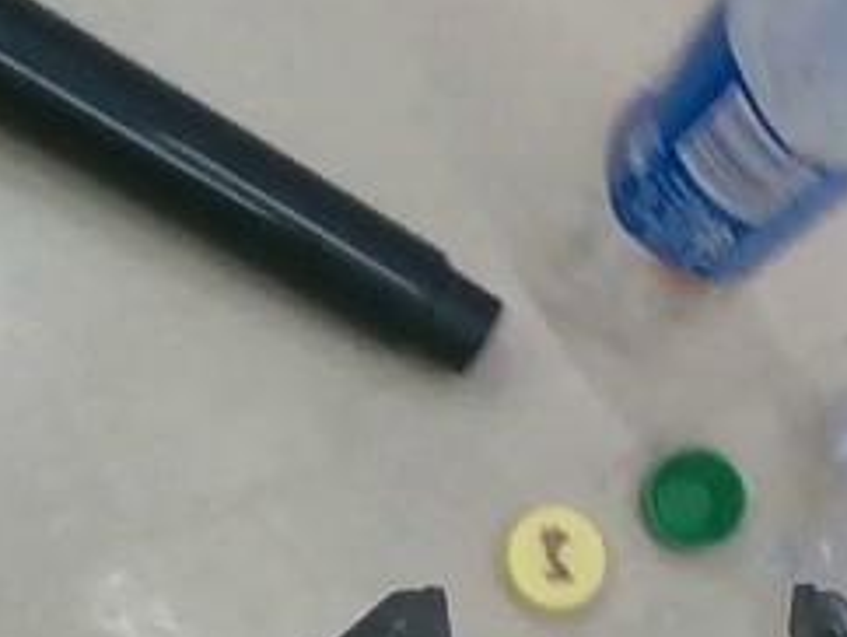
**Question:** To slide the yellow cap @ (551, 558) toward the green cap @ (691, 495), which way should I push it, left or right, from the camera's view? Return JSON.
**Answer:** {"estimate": "right"}

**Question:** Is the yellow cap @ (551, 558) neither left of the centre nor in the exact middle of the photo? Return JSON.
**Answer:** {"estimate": "yes"}

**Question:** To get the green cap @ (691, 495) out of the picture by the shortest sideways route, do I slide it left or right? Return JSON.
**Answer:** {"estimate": "right"}

